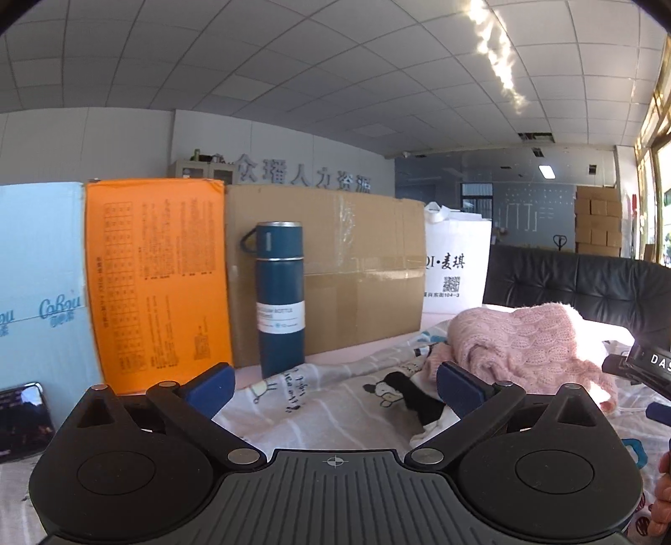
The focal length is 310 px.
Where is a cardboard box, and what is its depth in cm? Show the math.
Location: (357, 268)
Endpoints: (323, 189), (330, 349)
Span in pixels = sqrt((330 - 323)^2 + (349 - 189)^2) = 160 px
True span: about 27.9 cm
Depth = focal length * true span / span in pixels = 310 * 27.9 / 160 = 54.1 cm
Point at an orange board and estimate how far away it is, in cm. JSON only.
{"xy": [157, 276], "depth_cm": 36.2}
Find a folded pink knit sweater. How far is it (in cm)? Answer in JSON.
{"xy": [520, 340], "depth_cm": 29.2}
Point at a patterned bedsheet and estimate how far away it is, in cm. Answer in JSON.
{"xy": [335, 398], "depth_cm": 33.1}
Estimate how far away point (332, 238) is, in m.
0.52
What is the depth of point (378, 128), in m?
4.37
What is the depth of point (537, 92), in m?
2.41
